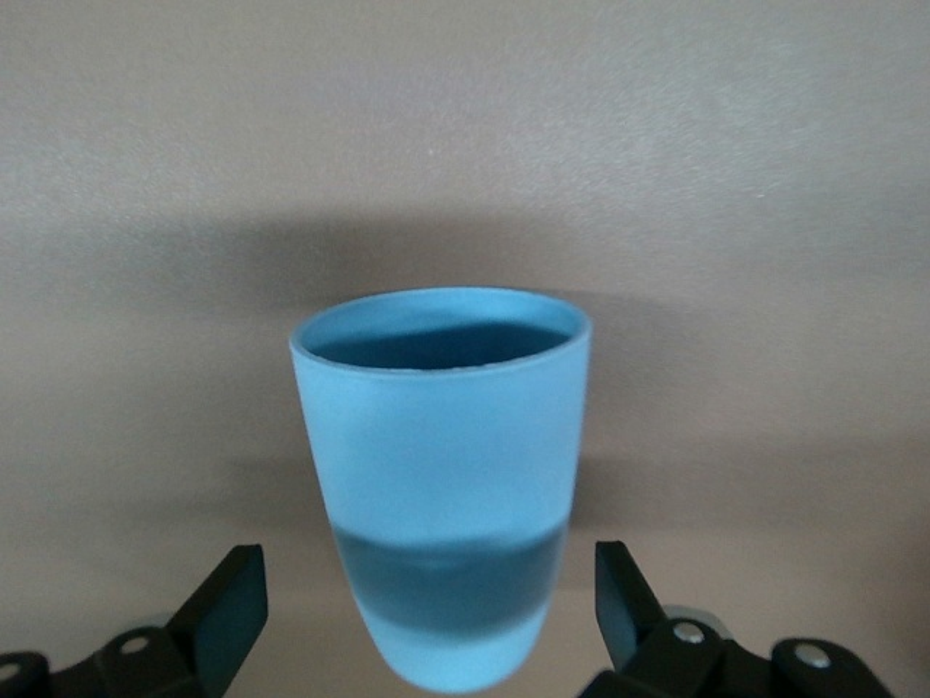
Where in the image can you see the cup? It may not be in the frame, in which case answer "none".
<442, 474>
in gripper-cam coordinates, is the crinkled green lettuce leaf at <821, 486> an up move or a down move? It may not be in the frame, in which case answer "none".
none
